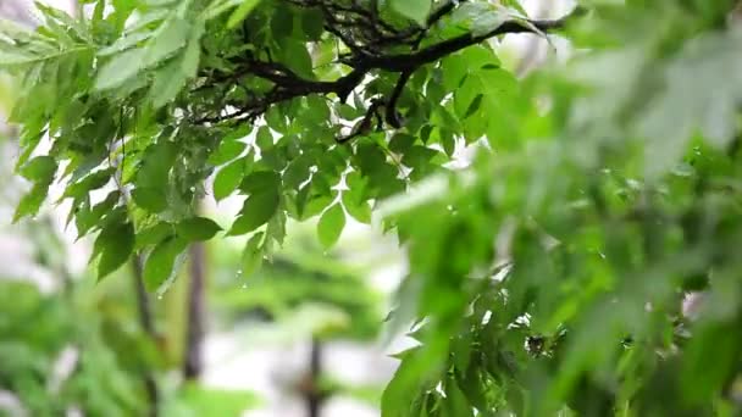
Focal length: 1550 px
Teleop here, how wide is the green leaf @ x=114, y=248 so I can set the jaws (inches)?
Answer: about 1.5 inches
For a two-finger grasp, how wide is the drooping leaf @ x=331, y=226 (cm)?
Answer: about 2.8 centimetres
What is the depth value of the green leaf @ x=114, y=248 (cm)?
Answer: about 157.2 centimetres
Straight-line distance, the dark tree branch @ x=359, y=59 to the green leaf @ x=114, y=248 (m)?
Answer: about 0.320 metres
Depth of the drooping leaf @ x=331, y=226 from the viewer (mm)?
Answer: about 1753 millimetres
